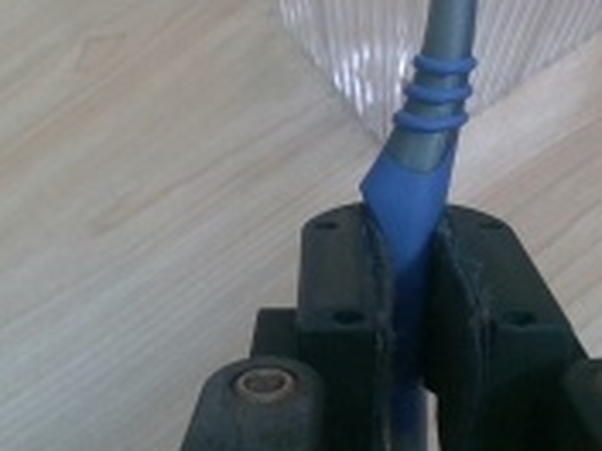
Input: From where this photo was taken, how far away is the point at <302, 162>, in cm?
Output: 25 centimetres
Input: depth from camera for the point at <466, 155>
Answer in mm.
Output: 244 millimetres
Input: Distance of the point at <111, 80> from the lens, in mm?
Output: 264 millimetres
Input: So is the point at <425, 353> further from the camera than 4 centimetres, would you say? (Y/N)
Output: Y
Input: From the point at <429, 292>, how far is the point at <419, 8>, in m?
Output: 0.09 metres
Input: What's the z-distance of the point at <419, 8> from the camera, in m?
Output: 0.17 metres
